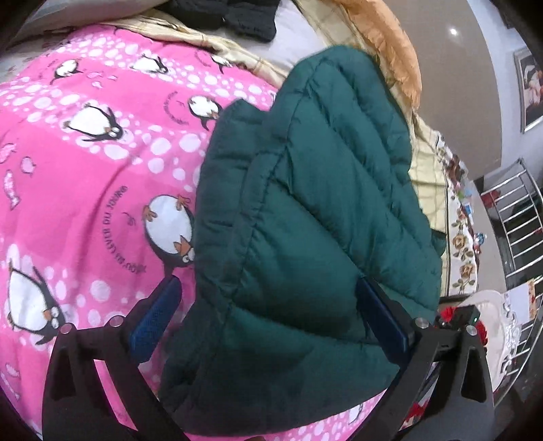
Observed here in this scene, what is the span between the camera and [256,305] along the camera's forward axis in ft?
0.236

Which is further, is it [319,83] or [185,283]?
[185,283]

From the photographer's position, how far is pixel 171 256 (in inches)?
4.57

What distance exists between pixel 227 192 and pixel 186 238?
4.4 centimetres

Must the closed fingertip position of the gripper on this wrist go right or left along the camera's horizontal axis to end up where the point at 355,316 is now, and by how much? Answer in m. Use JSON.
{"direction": "right", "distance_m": 0.045}

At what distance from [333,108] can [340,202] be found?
4.6 centimetres

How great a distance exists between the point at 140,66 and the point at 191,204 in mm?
204

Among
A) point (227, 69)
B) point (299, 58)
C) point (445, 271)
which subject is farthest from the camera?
point (445, 271)

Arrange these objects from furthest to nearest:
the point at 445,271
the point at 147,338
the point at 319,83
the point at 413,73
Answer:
the point at 445,271
the point at 413,73
the point at 319,83
the point at 147,338

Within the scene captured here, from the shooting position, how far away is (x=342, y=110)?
0.089 metres

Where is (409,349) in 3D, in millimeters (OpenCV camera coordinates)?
(51, 46, 52)

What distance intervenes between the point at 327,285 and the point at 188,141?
14.8 centimetres

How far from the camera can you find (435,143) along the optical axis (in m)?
0.876

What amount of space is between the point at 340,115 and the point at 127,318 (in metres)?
0.131

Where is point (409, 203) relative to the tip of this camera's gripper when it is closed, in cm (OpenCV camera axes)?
(10.8, -4.9, 0.4)

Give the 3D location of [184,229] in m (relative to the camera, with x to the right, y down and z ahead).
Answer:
(-0.052, 0.005, 0.122)

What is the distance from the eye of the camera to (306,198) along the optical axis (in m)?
0.080

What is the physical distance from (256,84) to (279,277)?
10.75 inches

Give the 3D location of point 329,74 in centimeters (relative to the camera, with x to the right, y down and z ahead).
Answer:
(3.2, -7.8, 8.7)

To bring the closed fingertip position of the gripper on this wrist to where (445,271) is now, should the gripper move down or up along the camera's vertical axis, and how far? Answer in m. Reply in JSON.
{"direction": "down", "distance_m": 0.190}

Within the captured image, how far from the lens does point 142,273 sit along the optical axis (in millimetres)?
105

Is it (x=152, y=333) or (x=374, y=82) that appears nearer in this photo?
(x=152, y=333)

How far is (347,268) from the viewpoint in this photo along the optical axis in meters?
0.092

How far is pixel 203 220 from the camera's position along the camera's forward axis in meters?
0.104

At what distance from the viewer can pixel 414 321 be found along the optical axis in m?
0.061

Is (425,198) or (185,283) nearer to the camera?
(185,283)

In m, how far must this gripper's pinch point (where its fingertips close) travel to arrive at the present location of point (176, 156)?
0.109
